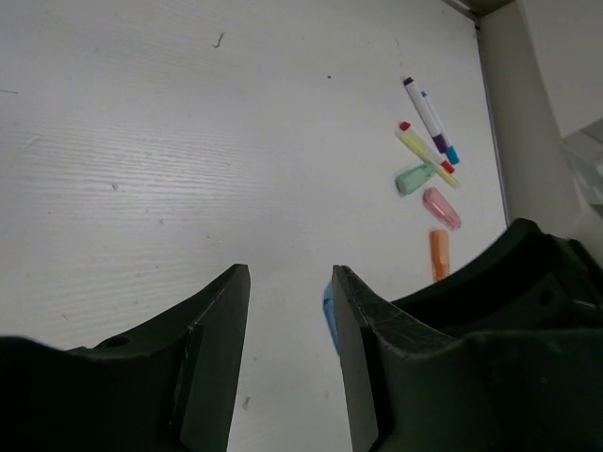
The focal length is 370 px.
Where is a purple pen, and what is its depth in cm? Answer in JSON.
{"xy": [411, 87], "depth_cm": 51.1}
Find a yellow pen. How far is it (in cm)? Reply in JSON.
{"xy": [413, 145], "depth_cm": 49.9}
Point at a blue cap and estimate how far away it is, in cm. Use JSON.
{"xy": [450, 153], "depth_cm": 55.5}
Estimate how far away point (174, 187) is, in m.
0.29
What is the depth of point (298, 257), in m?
0.36
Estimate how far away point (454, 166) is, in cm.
57.4
